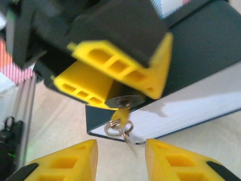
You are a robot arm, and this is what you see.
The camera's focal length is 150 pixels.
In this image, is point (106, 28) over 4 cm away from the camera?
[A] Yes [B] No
[A]
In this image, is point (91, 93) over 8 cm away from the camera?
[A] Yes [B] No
[A]
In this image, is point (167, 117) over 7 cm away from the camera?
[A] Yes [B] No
[A]
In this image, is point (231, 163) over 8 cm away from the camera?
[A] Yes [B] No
[A]
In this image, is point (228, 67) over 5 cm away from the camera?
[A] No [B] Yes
[B]
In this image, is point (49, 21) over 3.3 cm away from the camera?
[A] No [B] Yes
[B]
